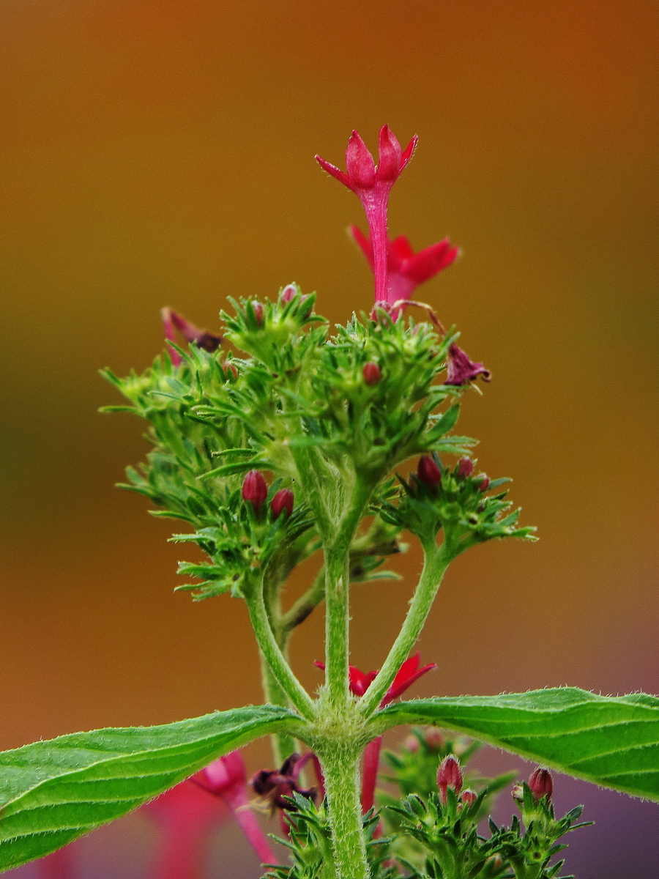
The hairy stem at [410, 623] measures 0.2 cm across.
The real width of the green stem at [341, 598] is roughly 0.3 cm.
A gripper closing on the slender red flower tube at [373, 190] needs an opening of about 1.0 cm.
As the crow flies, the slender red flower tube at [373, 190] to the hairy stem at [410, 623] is 6.1 cm.
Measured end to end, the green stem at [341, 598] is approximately 2.8 cm.
